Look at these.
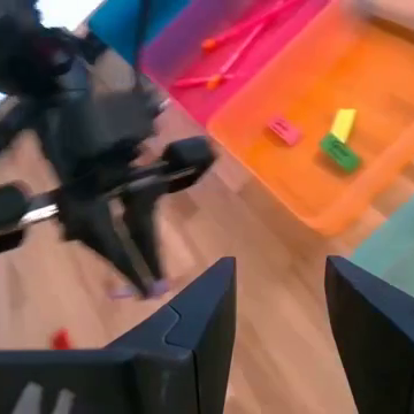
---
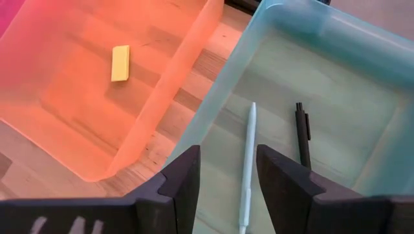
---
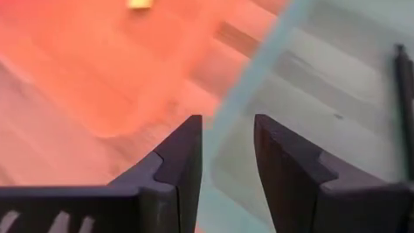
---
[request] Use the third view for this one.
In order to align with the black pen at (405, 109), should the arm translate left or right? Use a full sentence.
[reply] In the photo, the black pen at (405, 109) is found to the right of the gripper.
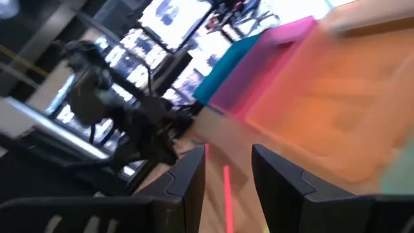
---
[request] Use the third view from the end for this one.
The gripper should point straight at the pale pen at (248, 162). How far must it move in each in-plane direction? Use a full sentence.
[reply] The end effector points straight at the pale pen at (248, 162) after shifting 3.1 cm right and 7.6 cm down.
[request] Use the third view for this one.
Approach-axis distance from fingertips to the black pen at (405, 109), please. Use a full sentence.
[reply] Along the tool axis, the black pen at (405, 109) sits beyond the tool tip by 9.6 cm.
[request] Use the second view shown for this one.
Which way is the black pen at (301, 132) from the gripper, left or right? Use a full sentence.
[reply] With respect to the fingers, the black pen at (301, 132) is located on the right.
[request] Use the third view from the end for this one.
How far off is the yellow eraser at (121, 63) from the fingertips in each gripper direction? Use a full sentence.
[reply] To bring the fingertips to the yellow eraser at (121, 63), the gripper must move 12.7 cm left, 2.6 cm up and 18.0 cm forward.
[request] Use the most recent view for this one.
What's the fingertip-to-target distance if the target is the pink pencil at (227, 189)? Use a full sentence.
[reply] The separation between the fingertips and the pink pencil at (227, 189) measures 29.7 cm.
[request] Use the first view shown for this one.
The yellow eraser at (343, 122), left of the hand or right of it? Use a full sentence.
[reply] Relative to my fingers, the yellow eraser at (343, 122) is on my right.
